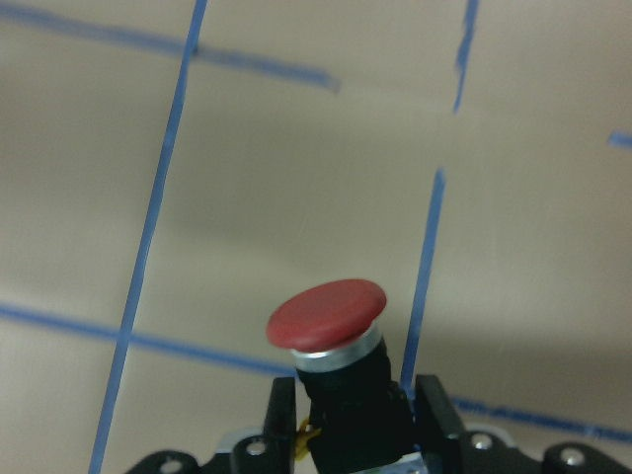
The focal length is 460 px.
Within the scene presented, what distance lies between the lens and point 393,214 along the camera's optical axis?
0.39m

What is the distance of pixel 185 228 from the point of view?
38.2 cm

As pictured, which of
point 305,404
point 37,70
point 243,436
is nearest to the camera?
point 243,436

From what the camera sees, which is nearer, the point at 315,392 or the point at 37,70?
the point at 315,392

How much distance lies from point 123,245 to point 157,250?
28 mm

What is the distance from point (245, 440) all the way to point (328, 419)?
0.151ft

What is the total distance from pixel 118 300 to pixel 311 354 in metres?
0.28

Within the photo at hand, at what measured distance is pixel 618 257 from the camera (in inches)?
15.27

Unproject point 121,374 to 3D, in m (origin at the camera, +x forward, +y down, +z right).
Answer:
(0.380, 0.112, -0.166)

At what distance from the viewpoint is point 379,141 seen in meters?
0.39

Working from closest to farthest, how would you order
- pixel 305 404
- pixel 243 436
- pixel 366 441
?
pixel 243 436, pixel 366 441, pixel 305 404

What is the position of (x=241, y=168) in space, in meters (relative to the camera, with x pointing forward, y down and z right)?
(0.383, -0.058, -0.068)

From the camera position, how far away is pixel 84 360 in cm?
37.9

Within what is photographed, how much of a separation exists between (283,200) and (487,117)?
0.603 ft

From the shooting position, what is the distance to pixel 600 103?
15.28 inches

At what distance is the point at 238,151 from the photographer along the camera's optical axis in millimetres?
383

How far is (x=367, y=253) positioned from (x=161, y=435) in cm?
22.7

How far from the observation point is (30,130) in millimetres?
379

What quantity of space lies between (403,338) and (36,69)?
37.6 centimetres

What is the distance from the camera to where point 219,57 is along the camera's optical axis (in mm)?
382

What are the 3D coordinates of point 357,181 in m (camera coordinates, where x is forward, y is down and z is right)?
(0.385, -0.047, 0.029)

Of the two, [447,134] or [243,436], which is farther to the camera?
[447,134]

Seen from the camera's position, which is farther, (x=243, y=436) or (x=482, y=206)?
(x=482, y=206)
